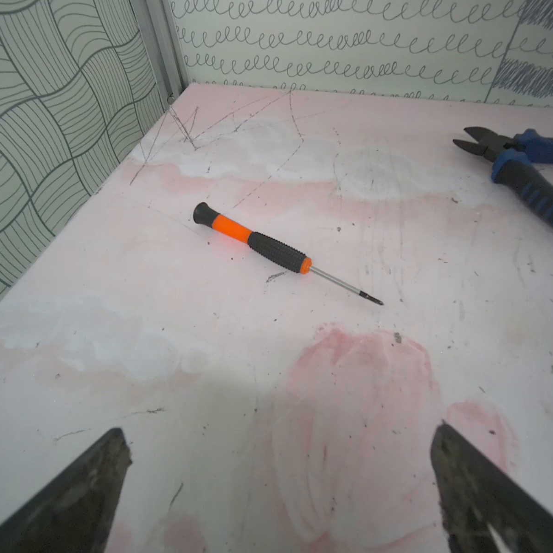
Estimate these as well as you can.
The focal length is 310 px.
gripper lateral delta to the screwdriver at 272,248 ... Left: 0.005 meters
vertical aim offset for the screwdriver at 272,248, gripper frame ... Up: 0.006 meters
fingers to the screwdriver at 272,248 forward along the gripper's axis ... 0.128 meters
